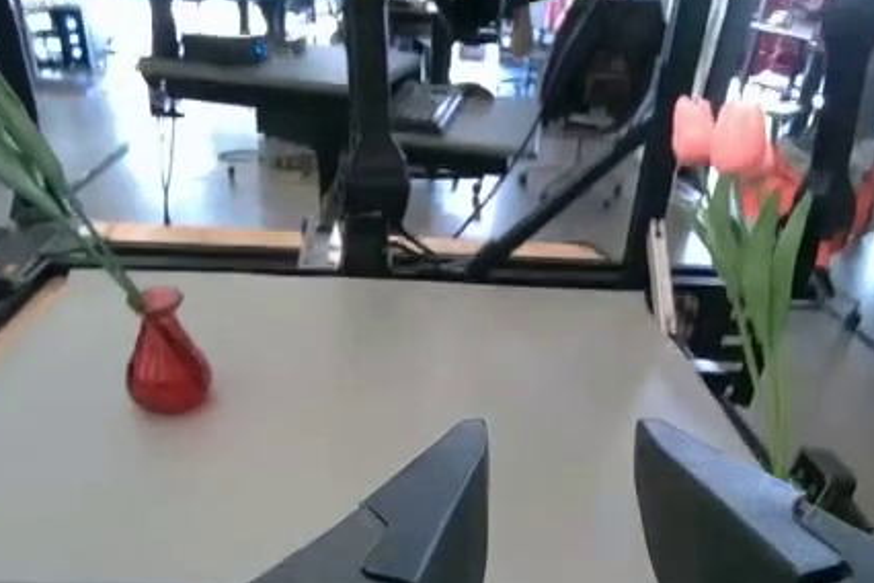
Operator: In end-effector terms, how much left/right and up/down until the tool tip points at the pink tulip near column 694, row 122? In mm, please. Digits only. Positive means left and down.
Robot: [-117, -44]
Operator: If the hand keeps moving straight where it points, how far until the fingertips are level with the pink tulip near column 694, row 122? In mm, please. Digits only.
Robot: 369
